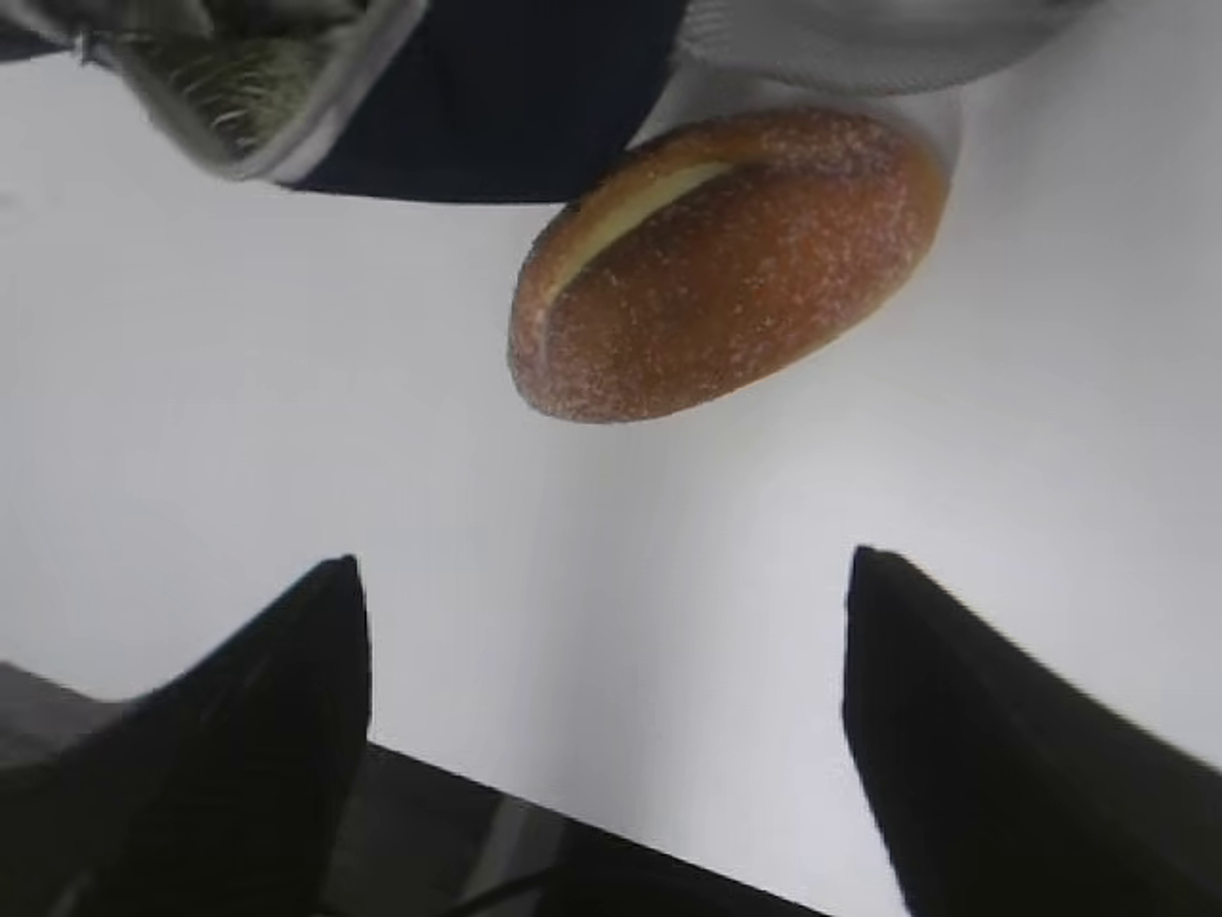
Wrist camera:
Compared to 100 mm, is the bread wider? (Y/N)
N.
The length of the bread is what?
Around 111 mm, longest side.
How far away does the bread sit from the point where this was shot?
Roughly 204 mm.
